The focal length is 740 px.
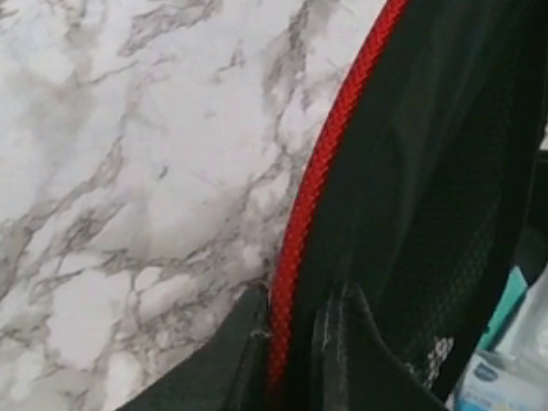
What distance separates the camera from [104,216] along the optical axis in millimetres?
434

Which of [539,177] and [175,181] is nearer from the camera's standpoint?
[539,177]

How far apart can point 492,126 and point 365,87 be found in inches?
3.37

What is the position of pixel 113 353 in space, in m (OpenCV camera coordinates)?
(-0.089, 0.082, 0.417)

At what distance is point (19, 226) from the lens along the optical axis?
0.428 meters

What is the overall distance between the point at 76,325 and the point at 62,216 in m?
0.063

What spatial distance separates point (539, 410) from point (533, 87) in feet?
0.747

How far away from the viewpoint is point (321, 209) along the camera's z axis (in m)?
0.131

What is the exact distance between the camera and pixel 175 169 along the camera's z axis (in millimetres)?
444

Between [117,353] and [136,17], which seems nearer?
[117,353]

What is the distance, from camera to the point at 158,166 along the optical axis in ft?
1.456

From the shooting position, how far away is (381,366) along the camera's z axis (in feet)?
0.324

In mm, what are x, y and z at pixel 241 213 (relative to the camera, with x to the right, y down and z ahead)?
(-19, 4, 443)

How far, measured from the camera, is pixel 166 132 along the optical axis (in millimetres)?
449

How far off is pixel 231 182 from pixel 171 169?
1.42 inches

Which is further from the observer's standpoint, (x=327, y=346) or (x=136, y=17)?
(x=136, y=17)

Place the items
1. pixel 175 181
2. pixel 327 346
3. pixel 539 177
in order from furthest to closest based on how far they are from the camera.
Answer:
pixel 175 181 > pixel 539 177 > pixel 327 346

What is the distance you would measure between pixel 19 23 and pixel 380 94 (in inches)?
14.61

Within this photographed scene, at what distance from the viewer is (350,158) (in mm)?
135

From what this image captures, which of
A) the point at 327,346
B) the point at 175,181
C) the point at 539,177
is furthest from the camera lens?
the point at 175,181

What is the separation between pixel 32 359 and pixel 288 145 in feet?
0.623

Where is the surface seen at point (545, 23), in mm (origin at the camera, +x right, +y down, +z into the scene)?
(79, -53, 208)

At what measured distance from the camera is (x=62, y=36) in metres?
0.456
